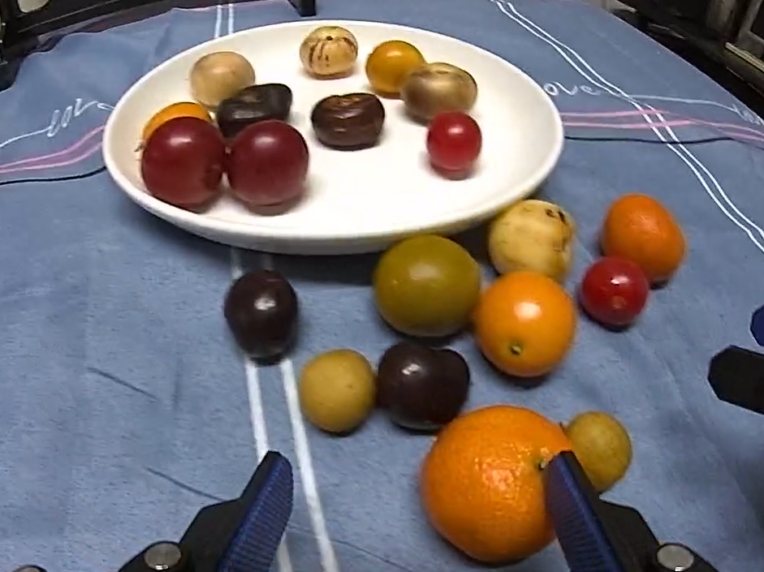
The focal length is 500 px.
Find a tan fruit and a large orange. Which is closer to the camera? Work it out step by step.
Tan fruit: pixel (532, 234), depth ≈ 19.5 cm
Large orange: pixel (482, 473), depth ≈ 12.4 cm
Compare the depths: 12.4 < 19.5
Answer: large orange
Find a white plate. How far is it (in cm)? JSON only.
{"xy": [365, 198], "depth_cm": 23.5}
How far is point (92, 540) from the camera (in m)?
0.125
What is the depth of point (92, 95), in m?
0.284
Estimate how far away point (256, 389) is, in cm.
17.0
